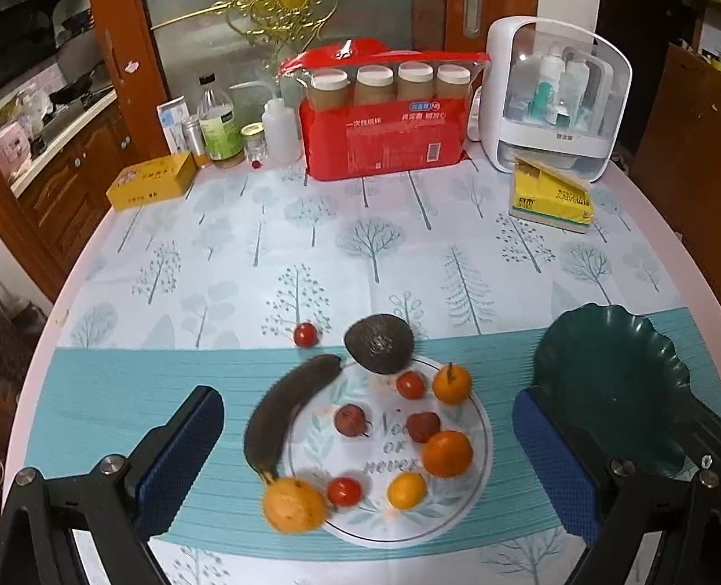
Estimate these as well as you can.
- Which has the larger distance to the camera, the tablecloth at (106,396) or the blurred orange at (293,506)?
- The tablecloth.
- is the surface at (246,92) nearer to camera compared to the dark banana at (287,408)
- No.
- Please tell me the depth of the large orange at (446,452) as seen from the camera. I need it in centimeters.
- 27.4 centimeters.
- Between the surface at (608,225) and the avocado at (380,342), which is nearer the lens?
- The avocado at (380,342).
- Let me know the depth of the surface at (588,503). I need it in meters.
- 0.058 meters.
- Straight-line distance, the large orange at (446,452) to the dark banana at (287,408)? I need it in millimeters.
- 152 millimeters.
